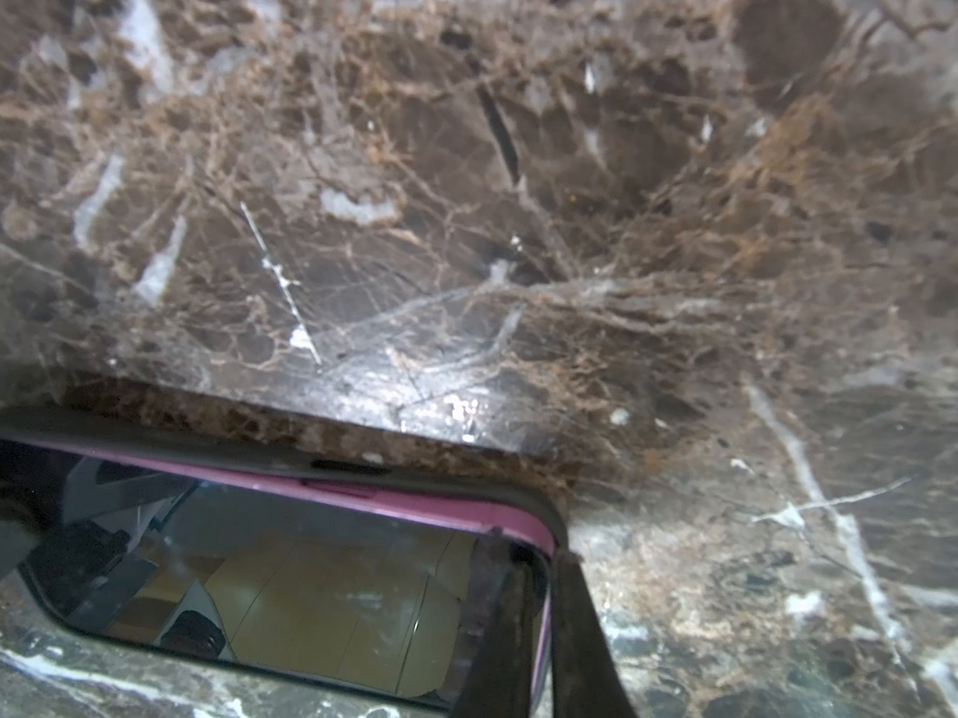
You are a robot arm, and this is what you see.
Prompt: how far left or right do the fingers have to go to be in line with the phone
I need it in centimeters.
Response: Left by 7.0 cm.

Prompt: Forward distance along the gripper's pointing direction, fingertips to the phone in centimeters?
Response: 1.7 cm.

